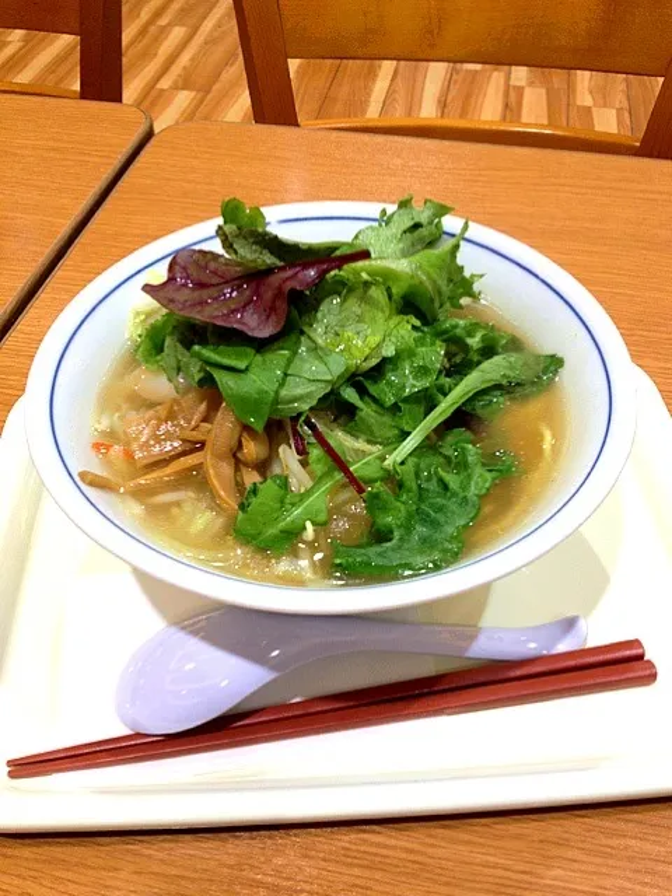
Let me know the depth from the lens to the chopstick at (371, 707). Around 0.429 m.
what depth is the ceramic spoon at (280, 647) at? Around 0.432 m.
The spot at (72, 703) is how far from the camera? Around 0.436 m.
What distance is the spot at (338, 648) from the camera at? Around 0.437 m.
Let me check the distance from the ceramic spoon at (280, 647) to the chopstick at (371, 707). Around 0.037 m.
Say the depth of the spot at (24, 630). Around 0.455 m.
